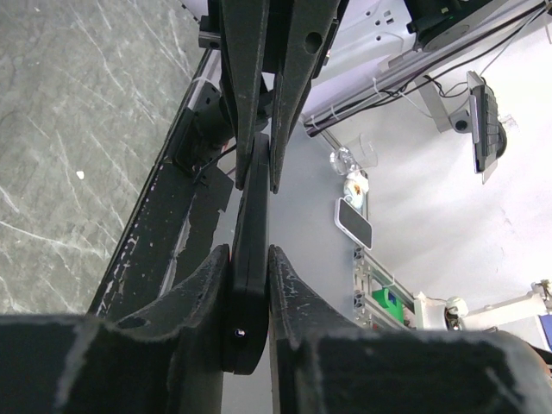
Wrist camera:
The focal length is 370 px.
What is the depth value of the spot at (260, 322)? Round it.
Looks like 11 cm.

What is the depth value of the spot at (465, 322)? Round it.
Looks like 97 cm.

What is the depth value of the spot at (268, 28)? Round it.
Looks like 17 cm.

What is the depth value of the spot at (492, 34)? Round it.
Looks like 70 cm.

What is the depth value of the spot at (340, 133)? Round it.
Looks like 104 cm.

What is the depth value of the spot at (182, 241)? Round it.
Looks like 49 cm.

